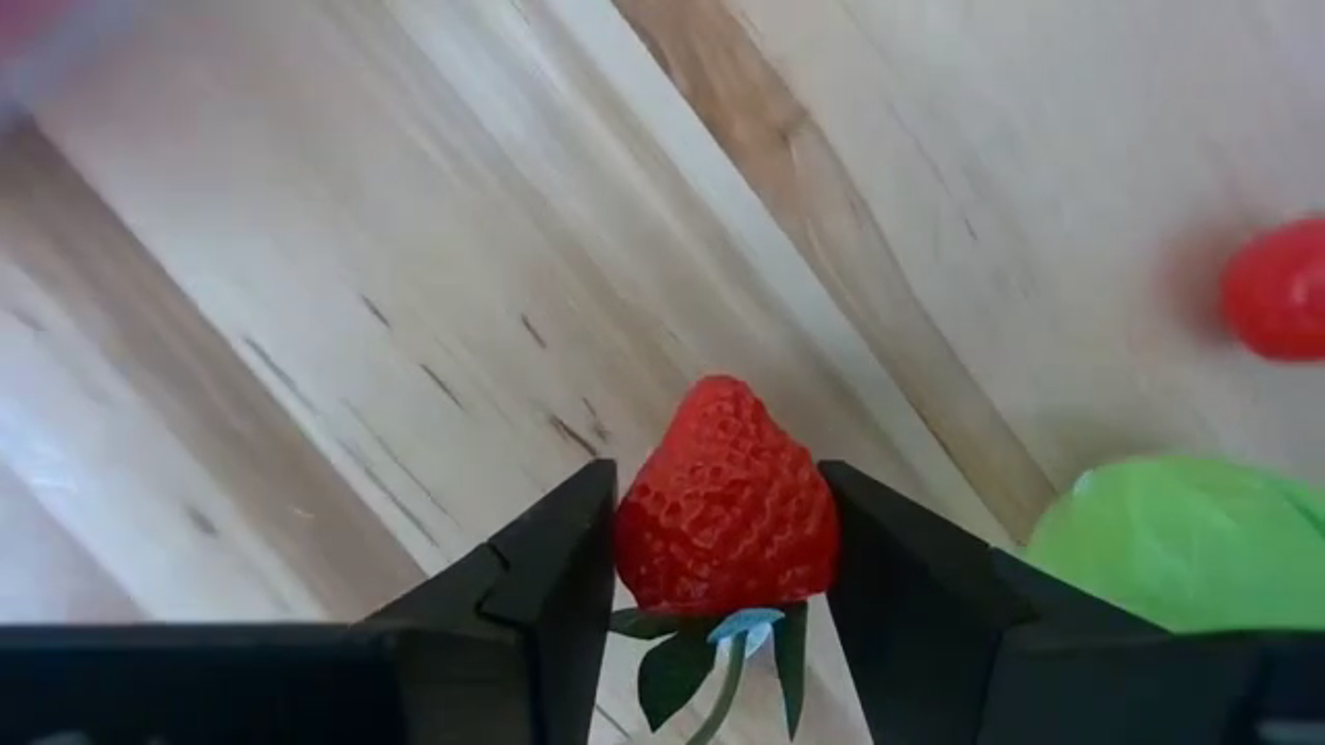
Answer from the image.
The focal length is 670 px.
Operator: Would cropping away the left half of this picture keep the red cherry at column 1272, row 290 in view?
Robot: yes
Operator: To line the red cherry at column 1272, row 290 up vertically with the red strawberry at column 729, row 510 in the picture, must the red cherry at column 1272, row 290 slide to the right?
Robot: no
